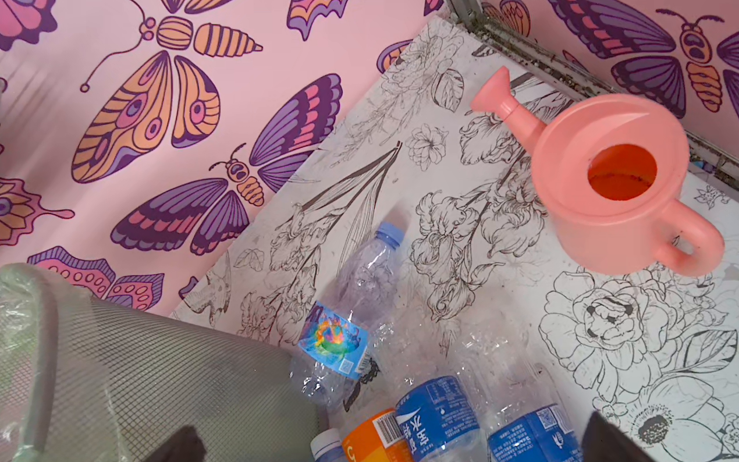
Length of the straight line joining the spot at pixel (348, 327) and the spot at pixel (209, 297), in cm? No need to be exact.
33 cm

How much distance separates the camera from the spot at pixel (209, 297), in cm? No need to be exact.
64 cm

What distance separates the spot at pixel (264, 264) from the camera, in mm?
597 mm

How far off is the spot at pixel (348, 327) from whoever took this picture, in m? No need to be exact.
0.41 m

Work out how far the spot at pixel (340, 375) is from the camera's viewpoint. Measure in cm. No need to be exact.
41 cm

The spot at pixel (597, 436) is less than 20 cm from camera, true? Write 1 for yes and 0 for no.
1

